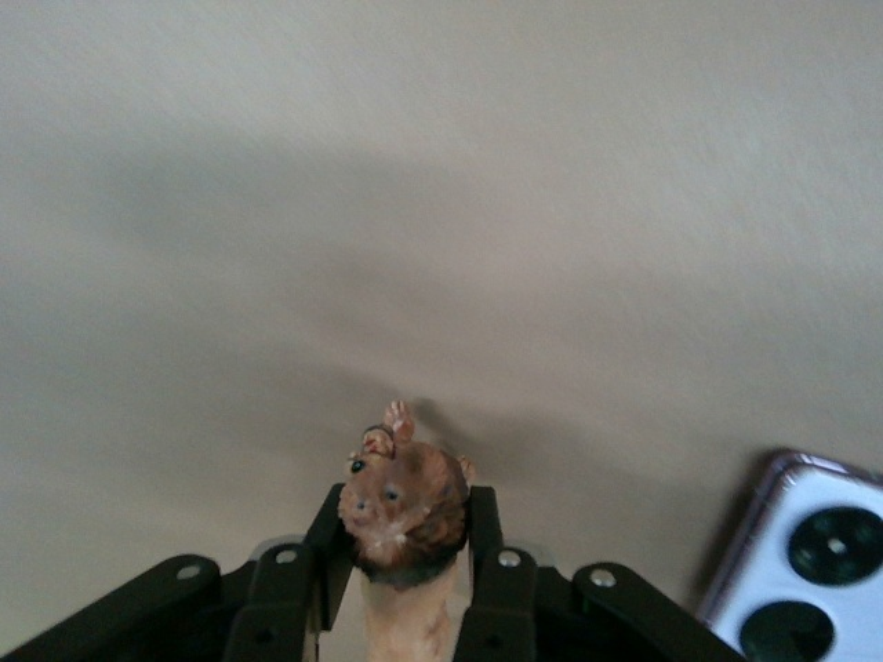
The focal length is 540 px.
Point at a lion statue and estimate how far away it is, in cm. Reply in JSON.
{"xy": [404, 513], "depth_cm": 12.1}
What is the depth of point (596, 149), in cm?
16.5
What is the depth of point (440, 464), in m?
0.136
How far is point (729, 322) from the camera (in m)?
0.172
